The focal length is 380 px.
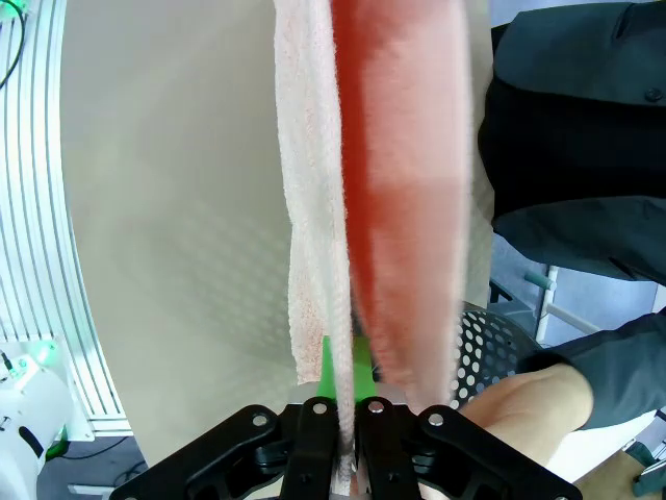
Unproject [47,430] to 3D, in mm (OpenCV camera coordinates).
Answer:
(-499, 303, 463)

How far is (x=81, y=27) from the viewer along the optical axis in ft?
1.068

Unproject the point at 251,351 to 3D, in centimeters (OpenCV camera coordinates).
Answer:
(-11.5, 13.1, 49.9)

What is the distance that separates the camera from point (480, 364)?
34.3cm

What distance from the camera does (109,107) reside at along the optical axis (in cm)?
36.8

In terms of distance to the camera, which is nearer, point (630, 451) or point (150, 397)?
point (150, 397)

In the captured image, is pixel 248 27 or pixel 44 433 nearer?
pixel 248 27

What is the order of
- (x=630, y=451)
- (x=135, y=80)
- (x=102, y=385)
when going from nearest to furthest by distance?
(x=135, y=80), (x=102, y=385), (x=630, y=451)

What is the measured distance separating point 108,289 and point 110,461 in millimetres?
1569

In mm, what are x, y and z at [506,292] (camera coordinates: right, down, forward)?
(704, 147, 1427)

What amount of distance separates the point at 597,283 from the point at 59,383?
100.58 inches

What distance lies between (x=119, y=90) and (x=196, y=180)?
15.2 cm

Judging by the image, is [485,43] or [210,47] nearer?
[210,47]

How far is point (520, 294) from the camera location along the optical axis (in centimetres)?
178.4

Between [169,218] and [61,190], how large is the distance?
0.877 feet

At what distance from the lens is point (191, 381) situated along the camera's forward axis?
1.595 feet

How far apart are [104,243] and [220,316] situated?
179 millimetres

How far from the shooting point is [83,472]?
1365 mm

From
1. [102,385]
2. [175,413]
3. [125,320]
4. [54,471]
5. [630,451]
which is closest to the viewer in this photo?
[125,320]

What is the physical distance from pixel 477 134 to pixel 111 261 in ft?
1.750

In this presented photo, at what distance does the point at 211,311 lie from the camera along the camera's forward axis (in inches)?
18.47

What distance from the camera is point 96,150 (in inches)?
14.85

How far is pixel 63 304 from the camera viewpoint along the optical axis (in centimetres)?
54.2
